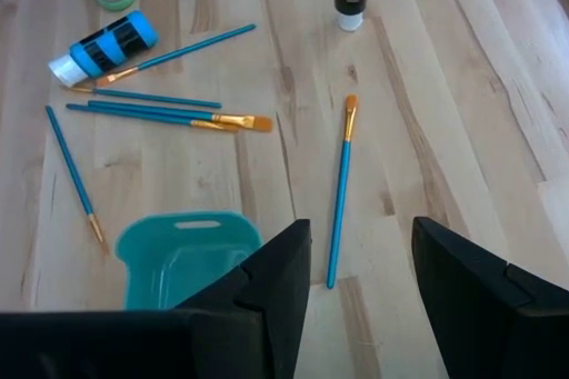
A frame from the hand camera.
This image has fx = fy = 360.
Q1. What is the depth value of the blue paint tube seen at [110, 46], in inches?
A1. 13.8 in

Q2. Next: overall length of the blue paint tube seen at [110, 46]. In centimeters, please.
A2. 10.2 cm

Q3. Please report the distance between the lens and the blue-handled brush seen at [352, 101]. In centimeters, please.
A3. 35.9 cm

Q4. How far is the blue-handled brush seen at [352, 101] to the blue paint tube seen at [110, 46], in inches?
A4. 9.5 in

